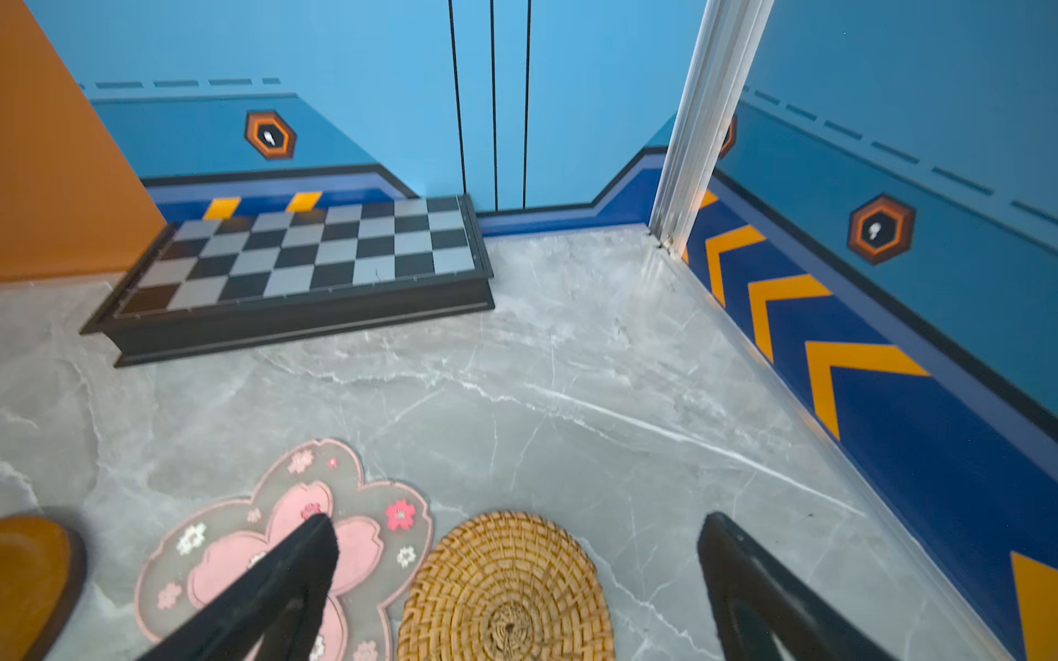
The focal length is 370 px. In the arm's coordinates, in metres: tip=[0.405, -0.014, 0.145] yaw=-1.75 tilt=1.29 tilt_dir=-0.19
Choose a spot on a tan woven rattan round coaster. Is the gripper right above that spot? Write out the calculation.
Tan woven rattan round coaster: at (505, 597)
Spot straight below the gripper: (510, 637)
Gap right in the image ≈ -0.003 m
Gap up in the image ≈ 0.016 m
Image right, in the arm's axes = (cos(yaw), sin(yaw)) = (cos(-1.75), sin(-1.75)) = (-0.178, -0.984)
Image up, in the arm's axes = (-sin(yaw), cos(yaw)) = (0.984, -0.178)
Move = gap right · image right + gap up · image up = -0.003 · (-0.178, -0.984) + 0.016 · (0.984, -0.178) = (0.016, 0.000) m
Goal = tip + move = (0.405, -0.014) + (0.016, 0.000) = (0.421, -0.014) m
Distance to move = √(0.016² + 0.000²) = 0.016 m
Lined up (within 0.02 m)? 0.016 < 0.02, so yes
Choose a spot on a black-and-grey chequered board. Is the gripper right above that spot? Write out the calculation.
Black-and-grey chequered board: at (244, 258)
Spot straight below the gripper: (510, 637)
Gap right in the image ≈ -0.247 m
Gap up in the image ≈ 0.259 m
Image right, in the arm's axes = (cos(yaw), sin(yaw)) = (cos(-1.75), sin(-1.75)) = (-0.178, -0.984)
Image up, in the arm's axes = (-sin(yaw), cos(yaw)) = (0.984, -0.178)
Move = gap right · image right + gap up · image up = -0.247 · (-0.178, -0.984) + 0.259 · (0.984, -0.178) = (0.299, 0.197) m
Goal = tip + move = (0.405, -0.014) + (0.299, 0.197) = (0.704, 0.183) m
Distance to move = √(0.299² + 0.197²) = 0.358 m
Lined up (within 0.02 m)? 0.358 ≥ 0.02, so no
